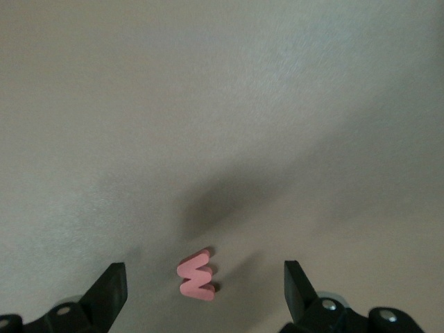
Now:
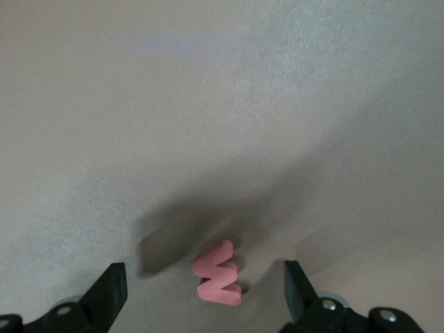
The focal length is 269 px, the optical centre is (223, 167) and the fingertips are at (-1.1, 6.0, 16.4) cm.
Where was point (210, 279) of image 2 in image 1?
[190, 279]
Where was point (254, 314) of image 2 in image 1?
[224, 308]
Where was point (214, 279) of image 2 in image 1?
[193, 279]
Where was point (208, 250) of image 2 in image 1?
[190, 257]
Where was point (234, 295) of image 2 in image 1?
[208, 293]
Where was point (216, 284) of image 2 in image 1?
[195, 284]
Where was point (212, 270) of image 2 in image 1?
[192, 272]
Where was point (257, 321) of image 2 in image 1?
[226, 314]
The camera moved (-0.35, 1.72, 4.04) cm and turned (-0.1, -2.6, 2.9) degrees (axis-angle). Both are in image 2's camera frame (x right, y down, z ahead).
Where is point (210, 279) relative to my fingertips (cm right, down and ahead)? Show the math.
Same point in image 1: (190, 279)
Lens distortion: small
With the camera's turn undone = (190, 279) rotated by (0.1, 2.6, -2.9) degrees = (208, 279)
Shift in x = 208 − 210 = -2 px, too small to triangulate
Estimated depth ≈ 14.8 cm
Right of the camera = (x − centre x) × depth / focal length = (210 − 223) × 14.8 / 269 = -0.7 cm
Down from the camera = (y − centre y) × depth / focal length = (279 − 167) × 14.8 / 269 = 6.2 cm
Offset = (right, down, depth) − fingertips = (-0.7, 6.2, 14.8) − (-1.1, 6.0, 16.4) = (0.4, 0.2, -1.6) cm
Between the fingers? yes
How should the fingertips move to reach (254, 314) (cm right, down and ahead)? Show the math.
Same point in image 1: (224, 308)
Lens distortion: small
With the camera's turn undone = (224, 308) rotated by (0.1, 2.6, -2.9) degrees = (243, 307)
Shift in x = 243 − 254 = -11 px
Pixels from centre = 243 − 223 = 20 px
Depth = (focal length × move right − pixels from centre × move ahead) / shift = (269 × (-0.35) − 20 × 4.04) / (-11) = (-94.15 − 80.8) / (-11) = -174.95 / (-11) = 15.9 cm
Right of the camera = (x − centre x) × depth / focal length = (254 − 223) × 15.9 / 269 = 1.8 cm
Down from the camera = (y − centre y) × depth / focal length = (314 − 167) × 15.9 / 269 = 8.7 cm
Offset = (right, down, depth) − fingertips = (1.8, 8.7, 15.9) − (-1.1, 6.0, 16.4) = (2.9, 2.7, -0.5) cm
Between the fingers? no
